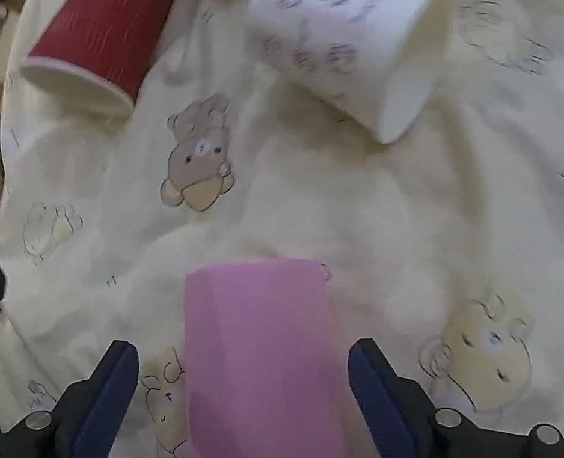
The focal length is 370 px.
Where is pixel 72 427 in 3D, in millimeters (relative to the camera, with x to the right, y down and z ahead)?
(-45, 43, 63)

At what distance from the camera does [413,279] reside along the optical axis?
5.73 inches

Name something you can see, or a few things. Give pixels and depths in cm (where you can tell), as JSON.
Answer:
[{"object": "pink cup", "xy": [263, 392]}, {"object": "red ribbed cup", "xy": [105, 26], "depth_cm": 17.8}, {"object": "cartoon-print bedsheet", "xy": [499, 211], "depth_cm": 12.9}]

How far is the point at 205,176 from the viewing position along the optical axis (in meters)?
0.200

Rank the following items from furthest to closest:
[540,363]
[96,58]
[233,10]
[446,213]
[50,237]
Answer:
[50,237] → [233,10] → [96,58] → [446,213] → [540,363]

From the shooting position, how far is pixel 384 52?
0.109 metres

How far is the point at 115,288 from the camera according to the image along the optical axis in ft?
0.675

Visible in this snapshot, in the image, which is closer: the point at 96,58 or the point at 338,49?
the point at 338,49

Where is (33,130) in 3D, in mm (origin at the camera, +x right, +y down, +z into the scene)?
(-195, -82, 240)

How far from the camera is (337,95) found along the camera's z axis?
13.5 cm

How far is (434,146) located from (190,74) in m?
0.151

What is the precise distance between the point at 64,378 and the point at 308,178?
0.181 m

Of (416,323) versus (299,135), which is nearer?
(416,323)

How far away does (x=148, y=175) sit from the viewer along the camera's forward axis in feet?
0.709

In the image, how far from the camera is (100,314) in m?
0.191

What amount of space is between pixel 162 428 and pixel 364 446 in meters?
0.102

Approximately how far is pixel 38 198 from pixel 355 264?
0.225m

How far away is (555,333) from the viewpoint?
0.113 meters
